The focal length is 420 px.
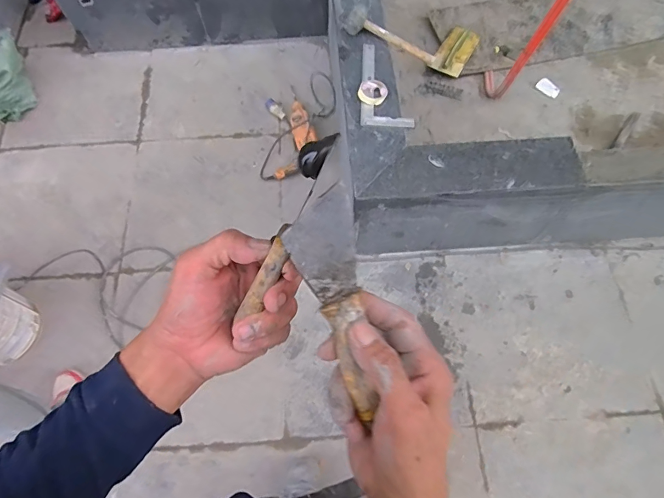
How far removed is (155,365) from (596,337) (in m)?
1.645

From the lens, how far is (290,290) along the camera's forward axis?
324 millimetres

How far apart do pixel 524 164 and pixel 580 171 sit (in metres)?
0.163

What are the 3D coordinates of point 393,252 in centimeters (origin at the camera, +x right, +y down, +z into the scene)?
(23.5, 1.4, 163.1)

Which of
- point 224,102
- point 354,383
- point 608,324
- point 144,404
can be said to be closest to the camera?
point 354,383

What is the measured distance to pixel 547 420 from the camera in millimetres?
1387

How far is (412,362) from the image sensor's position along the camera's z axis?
0.967 ft

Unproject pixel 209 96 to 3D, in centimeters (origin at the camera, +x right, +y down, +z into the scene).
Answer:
(-58.5, -72.9, 203.2)

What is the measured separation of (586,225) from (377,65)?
0.954 m

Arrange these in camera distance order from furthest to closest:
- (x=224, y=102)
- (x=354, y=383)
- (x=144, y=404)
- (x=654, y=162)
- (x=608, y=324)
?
(x=224, y=102) > (x=608, y=324) > (x=654, y=162) > (x=144, y=404) > (x=354, y=383)

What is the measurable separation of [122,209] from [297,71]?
1.048m

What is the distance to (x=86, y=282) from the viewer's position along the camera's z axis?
5.457 ft

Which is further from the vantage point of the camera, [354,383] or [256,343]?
[256,343]

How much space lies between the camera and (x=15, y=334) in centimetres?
143.3

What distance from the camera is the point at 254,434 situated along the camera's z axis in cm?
139.4

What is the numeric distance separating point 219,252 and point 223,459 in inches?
50.65

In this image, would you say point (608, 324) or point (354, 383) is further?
point (608, 324)

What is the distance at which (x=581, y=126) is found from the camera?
2.158 metres

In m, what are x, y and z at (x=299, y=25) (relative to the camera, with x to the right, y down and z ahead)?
(-0.161, -1.121, 2.126)

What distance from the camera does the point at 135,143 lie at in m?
1.918

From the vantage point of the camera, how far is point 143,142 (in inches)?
75.26

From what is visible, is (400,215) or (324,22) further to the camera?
(324,22)

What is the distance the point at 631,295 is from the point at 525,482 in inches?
32.70
